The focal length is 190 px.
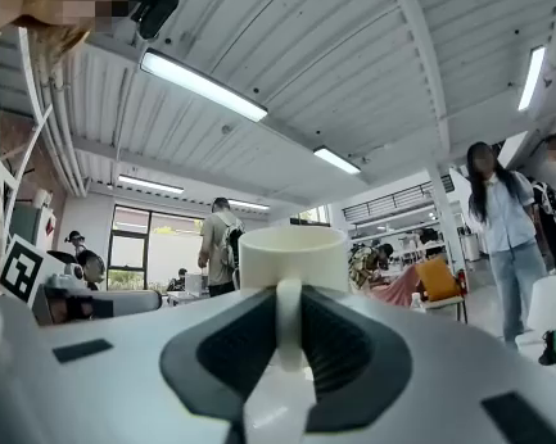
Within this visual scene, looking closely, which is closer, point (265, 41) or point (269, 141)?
point (265, 41)

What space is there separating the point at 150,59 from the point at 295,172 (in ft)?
10.826

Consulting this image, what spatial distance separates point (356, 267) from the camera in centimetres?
287.5

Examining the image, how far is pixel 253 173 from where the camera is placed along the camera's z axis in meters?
3.925

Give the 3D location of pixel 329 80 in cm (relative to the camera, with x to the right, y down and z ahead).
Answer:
(57.0, -156.4, 175.4)

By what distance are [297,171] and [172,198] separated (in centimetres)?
354.9

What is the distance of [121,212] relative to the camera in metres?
4.355

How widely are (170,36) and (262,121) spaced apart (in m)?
1.375

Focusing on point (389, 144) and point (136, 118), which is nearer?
point (136, 118)

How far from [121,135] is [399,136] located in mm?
4422

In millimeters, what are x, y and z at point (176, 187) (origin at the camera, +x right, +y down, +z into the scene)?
(-2010, -626, 3553)

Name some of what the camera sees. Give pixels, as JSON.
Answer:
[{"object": "cup", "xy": [293, 258]}]

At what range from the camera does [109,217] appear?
4.061 meters

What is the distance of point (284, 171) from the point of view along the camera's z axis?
153.66 inches

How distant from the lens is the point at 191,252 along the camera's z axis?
5458 millimetres

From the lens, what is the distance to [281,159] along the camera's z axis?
3.452 m

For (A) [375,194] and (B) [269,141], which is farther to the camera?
(A) [375,194]

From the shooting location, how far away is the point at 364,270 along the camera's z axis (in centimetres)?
281.2
